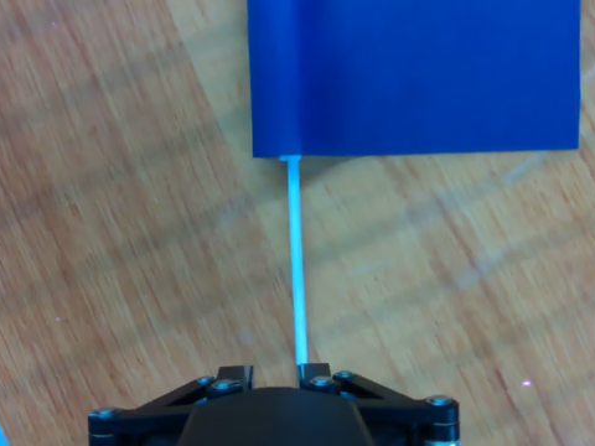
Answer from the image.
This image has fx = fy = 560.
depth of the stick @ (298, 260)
28.8 cm
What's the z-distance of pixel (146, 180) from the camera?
27.9 cm
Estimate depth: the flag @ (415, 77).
28.5 cm
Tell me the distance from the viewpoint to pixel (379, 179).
28.9 cm
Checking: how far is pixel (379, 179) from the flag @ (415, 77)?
5.3 cm
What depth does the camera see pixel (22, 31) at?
26.8 cm
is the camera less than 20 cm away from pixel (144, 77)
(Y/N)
N
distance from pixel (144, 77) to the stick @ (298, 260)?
11.9 cm
